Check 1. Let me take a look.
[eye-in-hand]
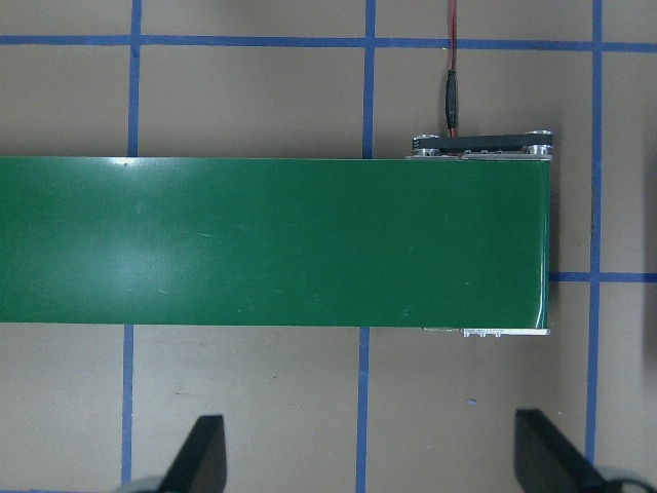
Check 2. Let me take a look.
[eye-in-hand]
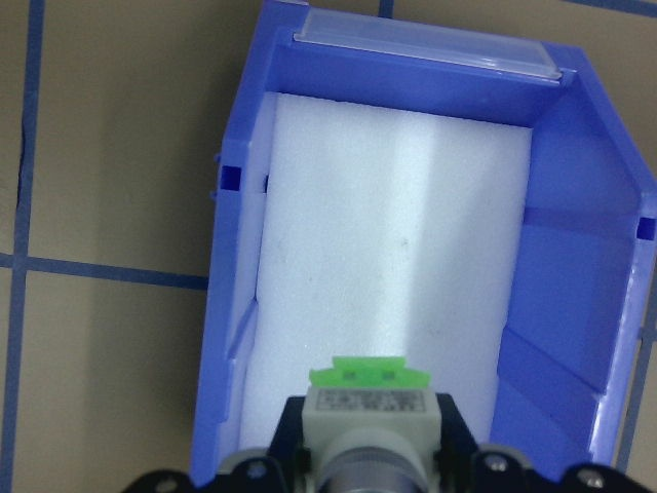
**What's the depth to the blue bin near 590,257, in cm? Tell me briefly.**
Around 27.0 centimetres.

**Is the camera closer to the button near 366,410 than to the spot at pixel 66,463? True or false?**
true

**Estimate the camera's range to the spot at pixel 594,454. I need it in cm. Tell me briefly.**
Roughly 25.3 centimetres.

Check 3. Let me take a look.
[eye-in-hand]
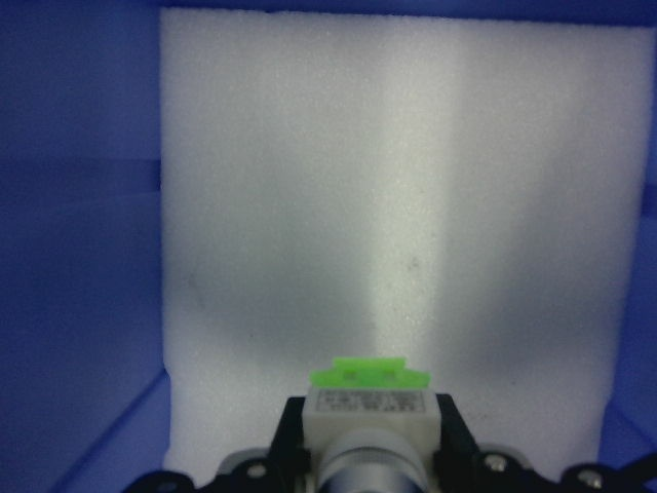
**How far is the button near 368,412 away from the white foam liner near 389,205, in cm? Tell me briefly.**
roughly 8.7 centimetres

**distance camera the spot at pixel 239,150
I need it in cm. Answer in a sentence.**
I'd estimate 19.0 centimetres.

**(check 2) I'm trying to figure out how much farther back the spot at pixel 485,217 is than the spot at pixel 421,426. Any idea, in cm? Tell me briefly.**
Looks like 21.5 centimetres.

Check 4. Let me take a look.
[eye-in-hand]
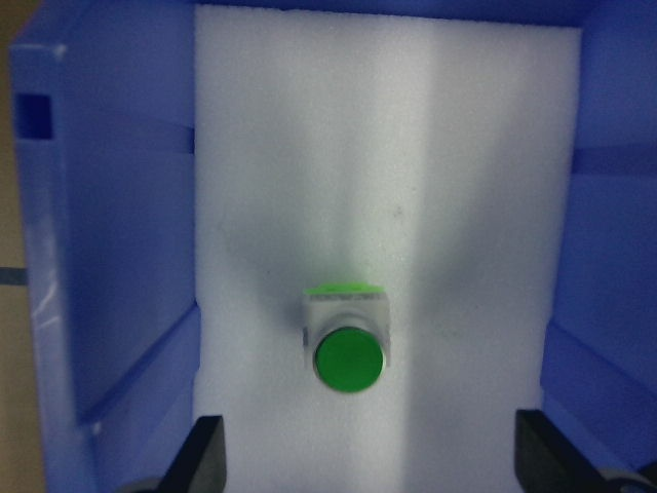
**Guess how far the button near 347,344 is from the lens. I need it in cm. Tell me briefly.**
About 18.4 centimetres.

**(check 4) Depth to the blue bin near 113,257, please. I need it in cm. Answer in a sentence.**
It's 15.5 centimetres away.

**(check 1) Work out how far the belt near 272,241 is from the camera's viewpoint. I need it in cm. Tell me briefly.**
About 41.9 centimetres from the camera.

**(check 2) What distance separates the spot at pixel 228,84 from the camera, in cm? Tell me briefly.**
33.3 centimetres or so.

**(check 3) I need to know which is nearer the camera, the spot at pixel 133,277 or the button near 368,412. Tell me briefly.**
The button near 368,412, it seems.

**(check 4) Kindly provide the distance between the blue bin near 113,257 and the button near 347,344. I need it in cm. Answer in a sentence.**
It's about 9.0 centimetres.

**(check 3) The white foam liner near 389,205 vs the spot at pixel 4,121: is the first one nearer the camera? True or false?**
false

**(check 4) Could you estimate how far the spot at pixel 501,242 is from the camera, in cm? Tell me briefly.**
Estimated at 24.7 centimetres.

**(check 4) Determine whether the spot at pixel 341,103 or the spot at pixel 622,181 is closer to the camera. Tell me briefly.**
The spot at pixel 622,181, by the look of it.

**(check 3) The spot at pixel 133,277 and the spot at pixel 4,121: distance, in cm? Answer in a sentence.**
I'd say 7.9 centimetres.

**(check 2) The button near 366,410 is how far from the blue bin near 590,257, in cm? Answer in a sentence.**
It comes to 19.6 centimetres.

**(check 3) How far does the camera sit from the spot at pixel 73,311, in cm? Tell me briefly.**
14.9 centimetres, roughly.

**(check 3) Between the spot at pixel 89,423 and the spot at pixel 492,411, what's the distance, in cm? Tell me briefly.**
Around 15.9 centimetres.

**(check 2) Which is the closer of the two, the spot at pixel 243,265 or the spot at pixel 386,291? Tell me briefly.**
the spot at pixel 243,265

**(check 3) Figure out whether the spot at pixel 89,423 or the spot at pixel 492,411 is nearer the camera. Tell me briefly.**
Should be the spot at pixel 89,423.

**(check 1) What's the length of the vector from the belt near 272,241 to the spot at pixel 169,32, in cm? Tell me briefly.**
Best guess: 24.8 centimetres.

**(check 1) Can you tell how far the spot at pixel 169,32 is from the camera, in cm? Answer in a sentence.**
I'd estimate 48.0 centimetres.

